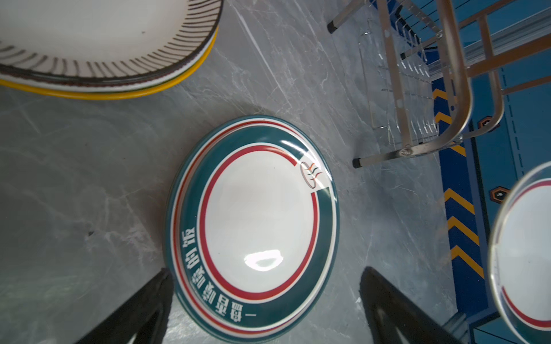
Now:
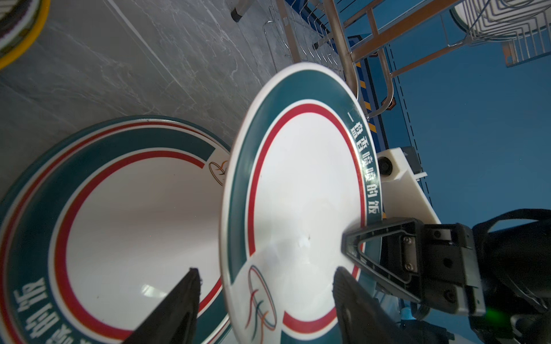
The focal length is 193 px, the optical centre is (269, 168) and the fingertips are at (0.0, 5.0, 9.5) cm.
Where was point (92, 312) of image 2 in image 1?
[215, 263]
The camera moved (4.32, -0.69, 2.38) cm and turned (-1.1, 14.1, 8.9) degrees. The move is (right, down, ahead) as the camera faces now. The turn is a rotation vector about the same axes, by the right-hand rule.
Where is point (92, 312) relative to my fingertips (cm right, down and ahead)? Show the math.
Match in image 1: (215, 263)
Lens distortion: small
With the camera's turn undone = (215, 263) rotated by (1.1, -14.1, -8.9) degrees = (177, 279)
Parallax in x = 177 - 92 = 85 px
Pixels from centre = 177 - 269 = -92 px
Depth = (focal length * move right - pixels from centre * move ahead) / parallax = (193 * 4.32 - (-92) * 2.38) / 85 = (833.76 - (-218.96)) / 85 = 1052.72 / 85 = 12.4 cm
Right of the camera ~ -11.4 cm
Down from the camera ~ 8.7 cm
Offset = (right, down, depth) - fingertips = (-11.4, 8.7, 12.4) - (0.0, 5.0, 9.5) = (-11.4, 3.7, 2.9) cm
Would closing now pinch that exact spot? no
